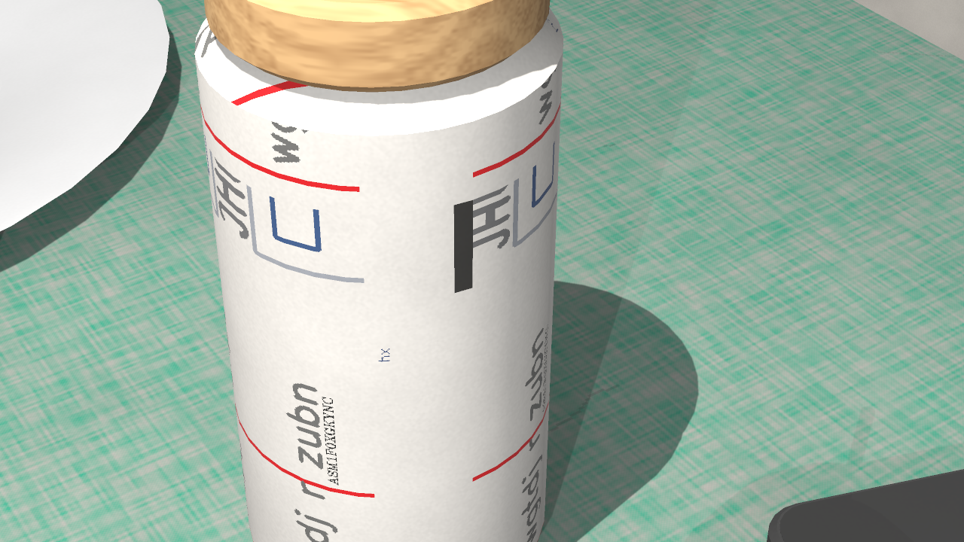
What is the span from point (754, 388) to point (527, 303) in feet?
0.358

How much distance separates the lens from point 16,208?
1.330ft

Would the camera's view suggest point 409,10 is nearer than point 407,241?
Yes

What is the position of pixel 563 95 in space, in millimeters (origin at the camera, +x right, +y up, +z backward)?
(24, 51, -478)

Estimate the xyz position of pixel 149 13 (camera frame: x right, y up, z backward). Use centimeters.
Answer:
(-9.9, 7.7, -48.7)

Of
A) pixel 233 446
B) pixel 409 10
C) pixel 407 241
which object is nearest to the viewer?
pixel 409 10

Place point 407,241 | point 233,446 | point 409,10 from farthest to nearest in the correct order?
point 233,446 > point 407,241 > point 409,10

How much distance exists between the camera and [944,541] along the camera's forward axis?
0.325 meters

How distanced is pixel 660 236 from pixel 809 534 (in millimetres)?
116

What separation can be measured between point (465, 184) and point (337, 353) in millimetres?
39

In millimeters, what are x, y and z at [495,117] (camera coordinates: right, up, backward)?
(2, 24, -252)

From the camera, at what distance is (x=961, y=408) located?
36.9 cm

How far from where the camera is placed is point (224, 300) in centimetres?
29.2

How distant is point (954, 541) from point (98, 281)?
213 millimetres

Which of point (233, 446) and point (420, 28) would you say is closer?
point (420, 28)

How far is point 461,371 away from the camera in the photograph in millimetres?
279

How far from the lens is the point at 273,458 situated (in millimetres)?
298

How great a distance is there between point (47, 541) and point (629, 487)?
0.122m

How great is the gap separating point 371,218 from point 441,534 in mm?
73

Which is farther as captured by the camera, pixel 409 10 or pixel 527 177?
pixel 527 177

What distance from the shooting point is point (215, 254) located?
1.361 feet

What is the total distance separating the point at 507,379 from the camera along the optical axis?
0.288 metres

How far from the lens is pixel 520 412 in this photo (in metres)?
0.296
